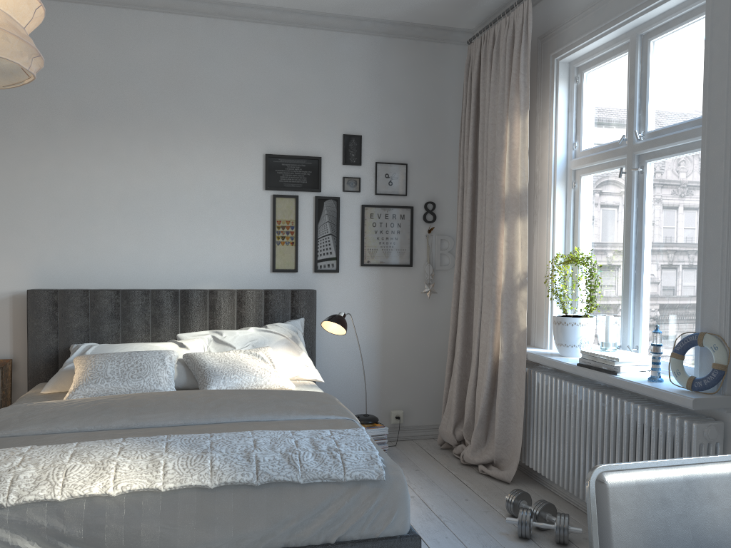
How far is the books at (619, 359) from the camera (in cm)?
290.1
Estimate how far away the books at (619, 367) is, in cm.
291.2
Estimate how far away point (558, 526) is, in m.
2.763
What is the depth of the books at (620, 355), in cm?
289.6
